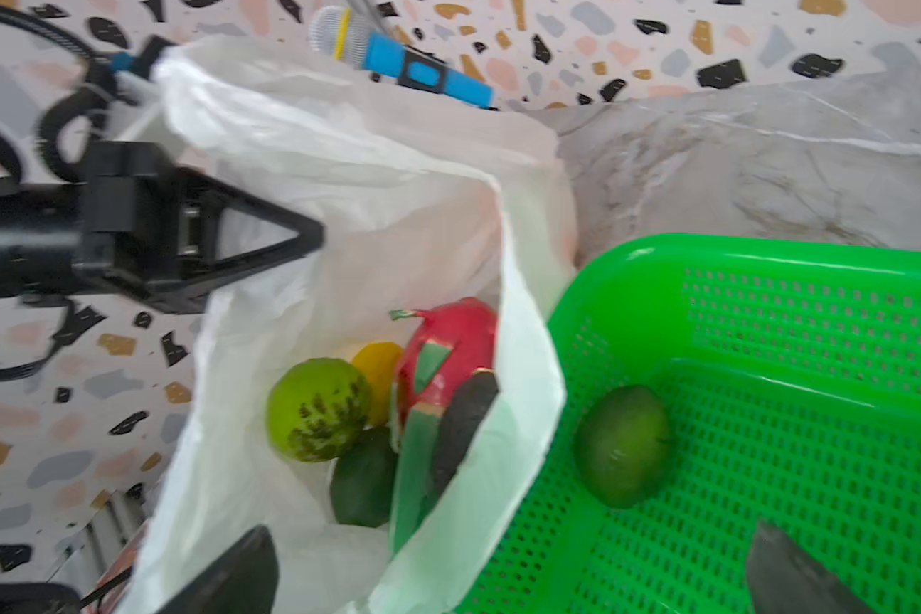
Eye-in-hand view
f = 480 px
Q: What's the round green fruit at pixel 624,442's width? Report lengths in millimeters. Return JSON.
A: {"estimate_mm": 65}
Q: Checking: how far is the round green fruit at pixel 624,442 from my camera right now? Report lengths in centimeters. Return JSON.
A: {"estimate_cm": 29.4}
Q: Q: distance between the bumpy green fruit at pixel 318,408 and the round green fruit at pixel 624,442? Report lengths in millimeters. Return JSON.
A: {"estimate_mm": 215}
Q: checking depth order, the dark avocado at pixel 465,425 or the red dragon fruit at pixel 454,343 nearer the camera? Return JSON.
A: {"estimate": "dark avocado"}
